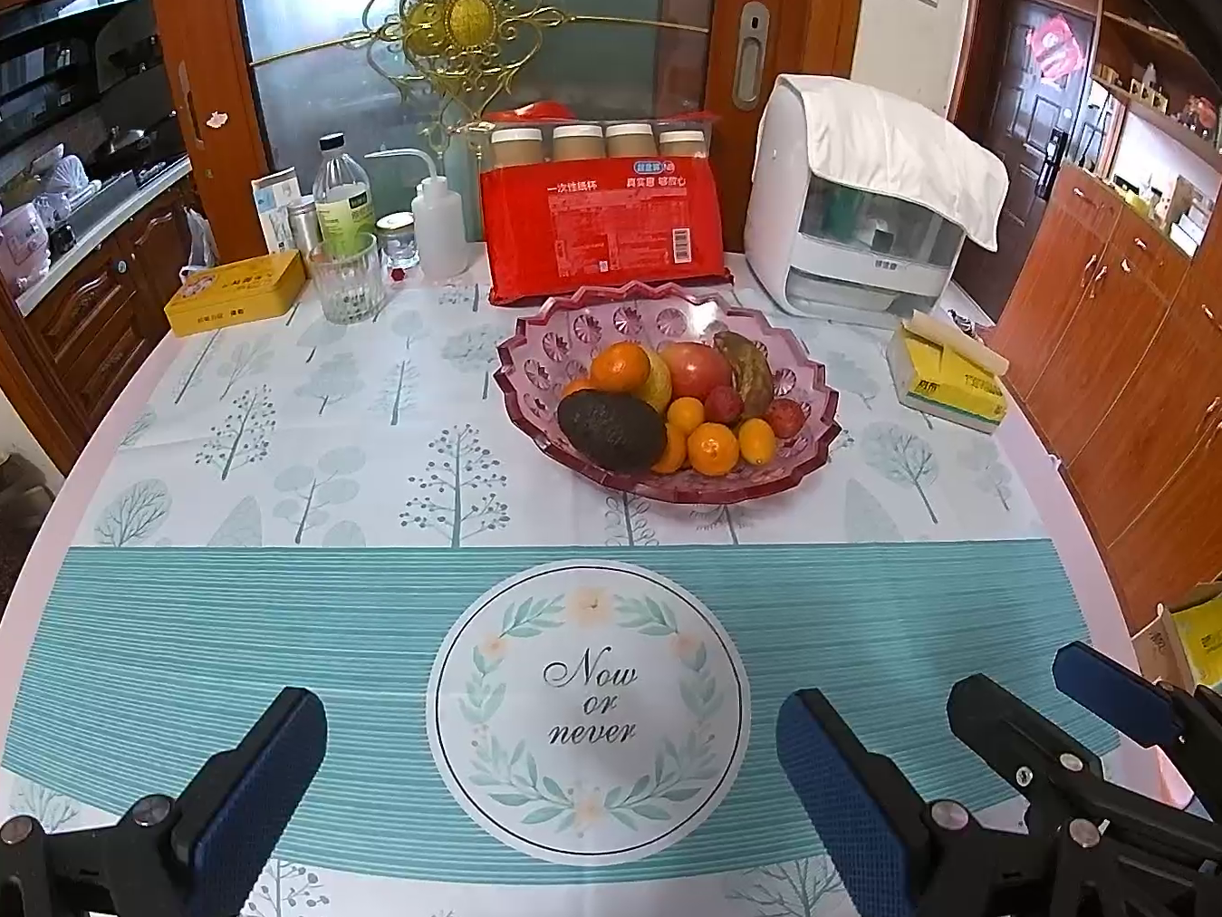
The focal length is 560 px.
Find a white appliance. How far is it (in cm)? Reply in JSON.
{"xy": [867, 196], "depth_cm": 44.4}
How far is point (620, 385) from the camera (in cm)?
38.0
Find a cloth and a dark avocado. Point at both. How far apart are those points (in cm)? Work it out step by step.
Cloth: pixel (867, 138), depth ≈ 38.2 cm
Dark avocado: pixel (616, 429), depth ≈ 36.4 cm
Difference in the image plane ≈ 43.3 cm
Depth difference = 38.2 − 36.4 = 1.8 cm
Total distance = √(difference in the image plane² + depth difference²) = √(43.3² + 1.8²) = 43.3 cm
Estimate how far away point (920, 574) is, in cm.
38.1
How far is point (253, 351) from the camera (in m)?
0.559
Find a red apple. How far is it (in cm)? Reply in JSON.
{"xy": [696, 367], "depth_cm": 42.9}
